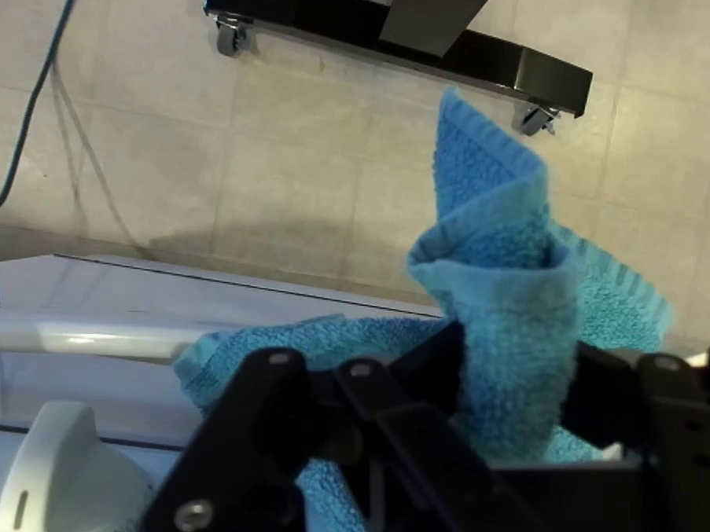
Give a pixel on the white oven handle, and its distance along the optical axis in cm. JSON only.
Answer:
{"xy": [71, 334], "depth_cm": 24.5}

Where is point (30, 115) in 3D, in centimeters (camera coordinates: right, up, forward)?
(-54.5, 25.3, 99.7)

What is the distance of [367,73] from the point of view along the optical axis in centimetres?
103.6

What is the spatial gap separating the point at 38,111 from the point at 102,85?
0.115m

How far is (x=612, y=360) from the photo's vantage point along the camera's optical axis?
0.429ft

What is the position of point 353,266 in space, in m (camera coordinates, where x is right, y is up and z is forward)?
(-0.002, 0.000, 1.058)

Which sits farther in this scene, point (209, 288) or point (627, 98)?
point (627, 98)

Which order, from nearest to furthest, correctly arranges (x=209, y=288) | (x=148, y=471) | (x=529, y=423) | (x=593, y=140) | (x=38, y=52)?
(x=529, y=423) < (x=148, y=471) < (x=209, y=288) < (x=38, y=52) < (x=593, y=140)

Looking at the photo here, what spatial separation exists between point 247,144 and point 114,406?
0.818 m

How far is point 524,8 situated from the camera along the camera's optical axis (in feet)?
3.427

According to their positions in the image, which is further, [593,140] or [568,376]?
[593,140]

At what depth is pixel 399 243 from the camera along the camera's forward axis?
1.059 metres

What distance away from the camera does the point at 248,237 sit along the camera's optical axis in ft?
3.423

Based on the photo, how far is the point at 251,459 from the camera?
9.4cm

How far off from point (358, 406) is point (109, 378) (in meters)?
0.230

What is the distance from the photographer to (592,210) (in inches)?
42.29

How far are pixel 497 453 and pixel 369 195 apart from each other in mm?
930

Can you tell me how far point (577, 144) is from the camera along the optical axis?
1.066m
